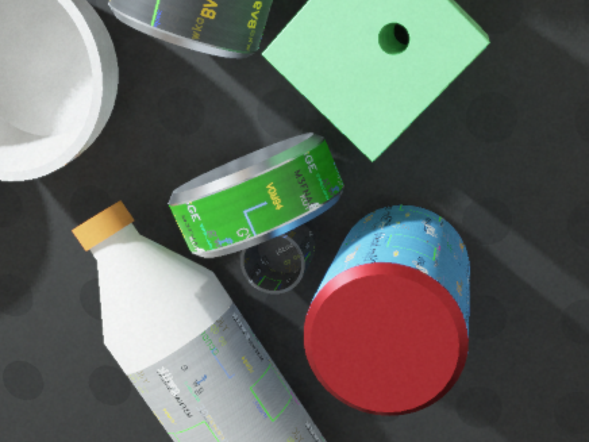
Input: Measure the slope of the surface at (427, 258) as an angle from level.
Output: About 90 deg.
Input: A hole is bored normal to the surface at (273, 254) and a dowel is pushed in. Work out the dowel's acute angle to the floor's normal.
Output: About 0 deg.
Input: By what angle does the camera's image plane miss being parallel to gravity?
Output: About 70 deg.
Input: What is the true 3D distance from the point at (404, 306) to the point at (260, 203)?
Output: About 3 in.
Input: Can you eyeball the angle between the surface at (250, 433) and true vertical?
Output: About 58 deg.
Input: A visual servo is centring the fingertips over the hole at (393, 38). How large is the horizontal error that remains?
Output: About 2 in.
